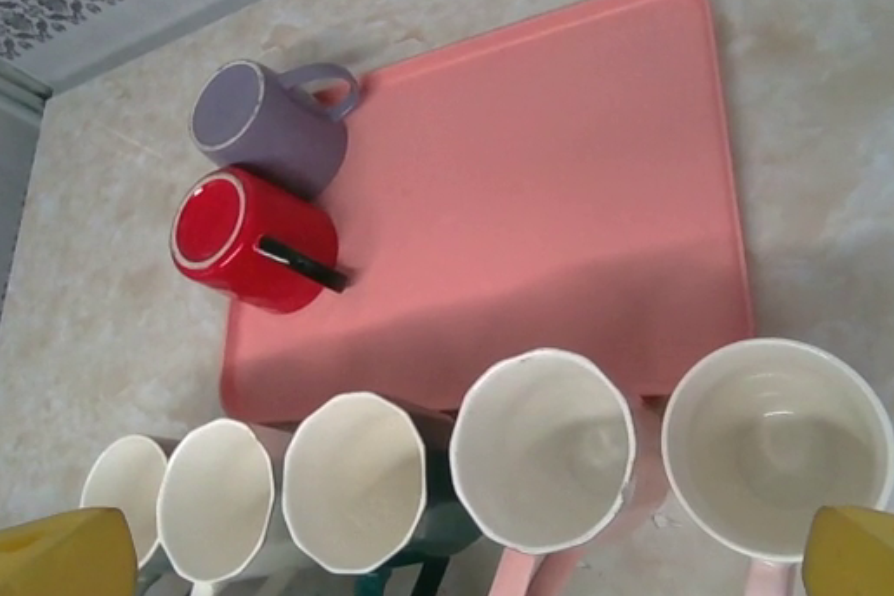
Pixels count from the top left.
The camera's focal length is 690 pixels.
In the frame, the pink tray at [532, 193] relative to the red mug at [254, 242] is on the right.
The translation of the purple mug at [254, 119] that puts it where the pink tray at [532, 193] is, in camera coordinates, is 19 centimetres to the right, 5 centimetres down and 2 centimetres back.
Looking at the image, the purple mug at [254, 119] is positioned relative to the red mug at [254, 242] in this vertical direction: up.
